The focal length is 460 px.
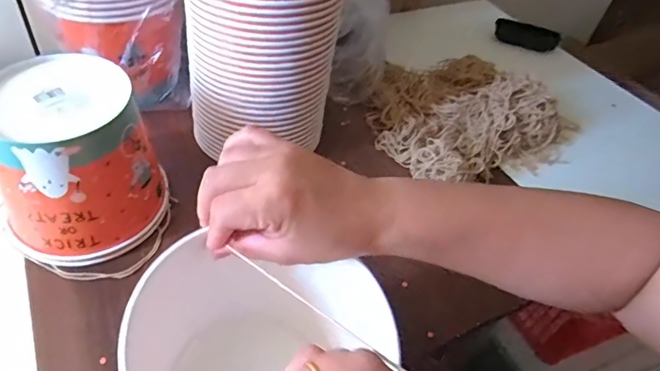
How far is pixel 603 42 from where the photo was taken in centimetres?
138.0

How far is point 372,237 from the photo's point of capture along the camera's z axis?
0.288 m

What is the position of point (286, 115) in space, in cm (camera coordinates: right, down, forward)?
(-5.6, -8.8, 58.1)

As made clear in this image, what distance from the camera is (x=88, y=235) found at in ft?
1.365

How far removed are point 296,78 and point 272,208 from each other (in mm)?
319

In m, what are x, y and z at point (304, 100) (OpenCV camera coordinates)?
(-0.033, -0.105, 0.570)

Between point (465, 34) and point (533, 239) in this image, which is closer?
point (533, 239)

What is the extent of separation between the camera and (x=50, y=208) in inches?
15.33

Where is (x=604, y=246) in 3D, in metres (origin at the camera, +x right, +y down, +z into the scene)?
(0.168, 0.037, 0.301)

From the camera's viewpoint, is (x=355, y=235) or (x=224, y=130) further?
(x=224, y=130)

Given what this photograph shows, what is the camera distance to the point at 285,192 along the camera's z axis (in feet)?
0.843

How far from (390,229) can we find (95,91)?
29.9 cm

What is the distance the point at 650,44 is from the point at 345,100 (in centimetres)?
111.8

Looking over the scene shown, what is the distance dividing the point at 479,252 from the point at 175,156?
0.413 metres

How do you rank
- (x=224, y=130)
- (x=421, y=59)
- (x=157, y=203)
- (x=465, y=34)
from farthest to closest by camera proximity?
1. (x=465, y=34)
2. (x=421, y=59)
3. (x=224, y=130)
4. (x=157, y=203)

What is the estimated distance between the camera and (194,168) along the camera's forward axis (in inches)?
22.46

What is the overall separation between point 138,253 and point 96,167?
0.361 ft

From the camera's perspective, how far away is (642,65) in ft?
4.659

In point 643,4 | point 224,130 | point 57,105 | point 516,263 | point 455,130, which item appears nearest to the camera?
point 516,263

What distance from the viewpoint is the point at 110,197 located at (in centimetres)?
41.5

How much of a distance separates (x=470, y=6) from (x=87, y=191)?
870 mm

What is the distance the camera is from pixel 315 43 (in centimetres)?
51.0

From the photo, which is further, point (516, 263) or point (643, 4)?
point (643, 4)
